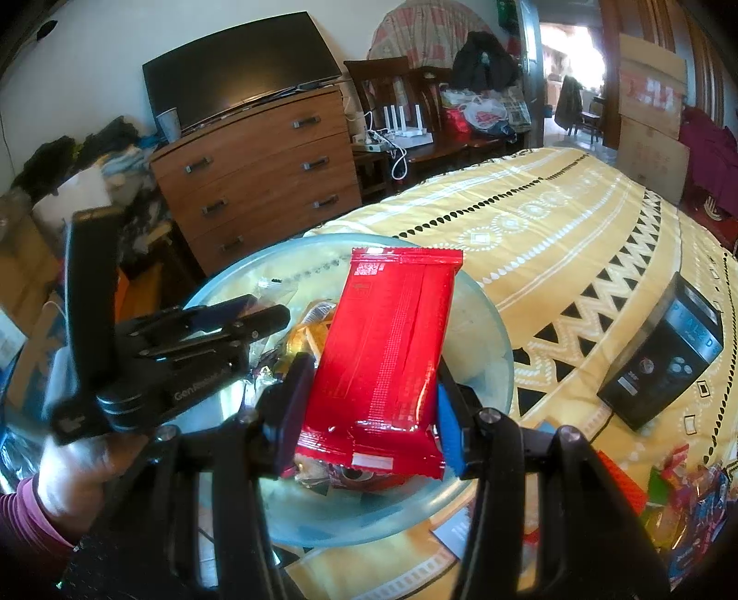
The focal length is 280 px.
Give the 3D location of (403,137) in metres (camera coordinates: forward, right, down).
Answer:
(1.240, 0.196, -0.770)

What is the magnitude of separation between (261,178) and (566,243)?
1.015 m

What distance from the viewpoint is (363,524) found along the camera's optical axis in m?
0.135

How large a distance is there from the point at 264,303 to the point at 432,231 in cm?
40.5

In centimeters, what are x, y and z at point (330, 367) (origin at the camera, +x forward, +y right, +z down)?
(11.0, -1.3, 2.9)

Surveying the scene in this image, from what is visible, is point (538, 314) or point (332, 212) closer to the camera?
point (538, 314)

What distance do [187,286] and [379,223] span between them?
882mm

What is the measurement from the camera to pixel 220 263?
3.531 ft

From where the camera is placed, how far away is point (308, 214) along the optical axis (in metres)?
1.178

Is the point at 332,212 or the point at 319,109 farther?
the point at 332,212

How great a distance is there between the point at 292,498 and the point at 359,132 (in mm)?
1474

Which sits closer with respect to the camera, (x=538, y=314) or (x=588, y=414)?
(x=588, y=414)

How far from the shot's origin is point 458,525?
0.194 meters

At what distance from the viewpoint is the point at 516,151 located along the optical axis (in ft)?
5.039

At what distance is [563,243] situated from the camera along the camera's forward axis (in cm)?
47.0

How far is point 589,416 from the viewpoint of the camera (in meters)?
0.247

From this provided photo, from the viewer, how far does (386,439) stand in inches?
3.71
